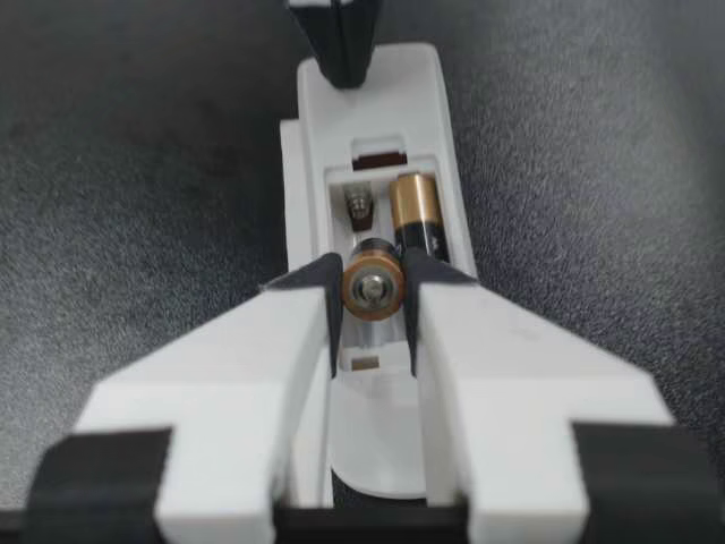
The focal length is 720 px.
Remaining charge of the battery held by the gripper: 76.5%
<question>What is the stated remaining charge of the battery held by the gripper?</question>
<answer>76.5%</answer>
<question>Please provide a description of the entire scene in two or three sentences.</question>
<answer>A white device with an open battery compartment lies on a dark, textured surface. One black and copper-coloured battery rests in the right side of the compartment, while a second is held between the dark tips of a white gripper. A dark-tipped object also touches the top of the device.</answer>
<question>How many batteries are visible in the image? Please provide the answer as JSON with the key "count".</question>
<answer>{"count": 2}</answer>
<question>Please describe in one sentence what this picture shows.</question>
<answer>A gripper holds a battery over the open battery compartment of a white device, in which another battery is already placed.</answer>
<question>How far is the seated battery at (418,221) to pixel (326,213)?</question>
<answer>2.5 centimetres.</answer>
